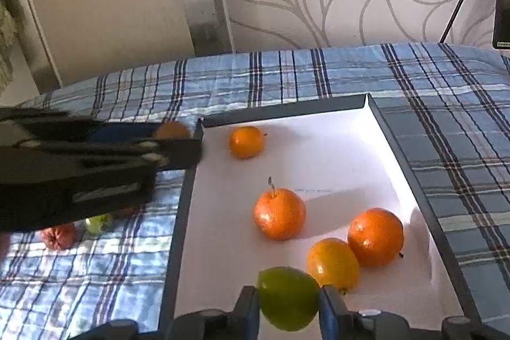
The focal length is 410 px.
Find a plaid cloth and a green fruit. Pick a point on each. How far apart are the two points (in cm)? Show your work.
Plaid cloth: pixel (500, 187), depth ≈ 33.8 cm
Green fruit: pixel (288, 298), depth ≈ 14.3 cm
Offset in the image plane ≈ 20.0 cm
Depth offset = 33.8 − 14.3 = 19.5 cm
Total distance = √(offset in the image plane² + depth offset²) = √(20.0² + 19.5²) = 27.9 cm
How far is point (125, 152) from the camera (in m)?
0.17
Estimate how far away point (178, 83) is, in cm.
55.4
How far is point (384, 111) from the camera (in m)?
0.45
